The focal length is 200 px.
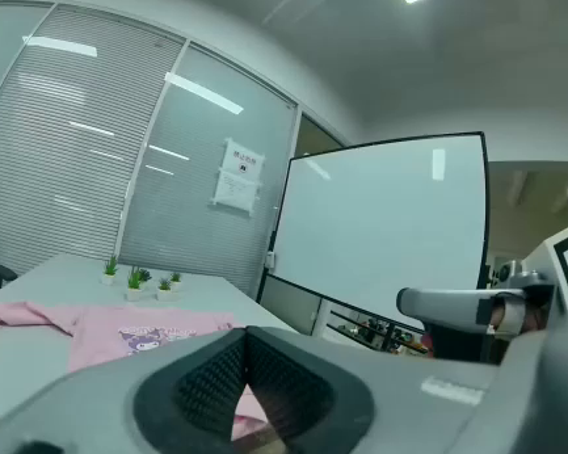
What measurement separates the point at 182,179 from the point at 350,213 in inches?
40.84

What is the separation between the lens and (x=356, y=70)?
86.31 inches

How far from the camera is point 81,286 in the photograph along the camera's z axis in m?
0.460

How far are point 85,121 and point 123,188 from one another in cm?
47.8

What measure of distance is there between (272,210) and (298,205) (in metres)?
0.331

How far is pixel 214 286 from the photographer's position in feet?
3.326

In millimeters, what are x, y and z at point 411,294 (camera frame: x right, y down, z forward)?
(101, 51, 144)

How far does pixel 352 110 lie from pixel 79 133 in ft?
9.326

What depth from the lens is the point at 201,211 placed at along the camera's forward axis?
1.239 m

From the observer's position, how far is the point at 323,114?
2018 millimetres

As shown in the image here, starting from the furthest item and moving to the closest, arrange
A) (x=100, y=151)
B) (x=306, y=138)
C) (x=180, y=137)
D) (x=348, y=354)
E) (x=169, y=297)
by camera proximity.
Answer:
(x=306, y=138)
(x=180, y=137)
(x=100, y=151)
(x=169, y=297)
(x=348, y=354)

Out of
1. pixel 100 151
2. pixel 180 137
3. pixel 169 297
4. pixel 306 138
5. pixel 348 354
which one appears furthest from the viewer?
pixel 306 138

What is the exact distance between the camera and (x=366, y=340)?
215.5 centimetres

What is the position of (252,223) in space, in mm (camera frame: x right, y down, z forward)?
(-241, -26, 1521)

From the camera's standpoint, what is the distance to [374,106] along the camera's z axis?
2.568 metres

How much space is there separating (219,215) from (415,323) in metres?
1.274

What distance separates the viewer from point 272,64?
1560mm

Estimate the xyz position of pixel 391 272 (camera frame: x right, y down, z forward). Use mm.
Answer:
(511, 207, 902)

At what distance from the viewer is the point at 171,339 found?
0.417 metres

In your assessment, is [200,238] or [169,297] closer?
[169,297]

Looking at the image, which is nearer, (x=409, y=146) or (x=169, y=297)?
(x=169, y=297)

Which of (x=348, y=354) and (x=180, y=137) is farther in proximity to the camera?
(x=180, y=137)

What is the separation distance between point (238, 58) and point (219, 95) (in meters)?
0.438
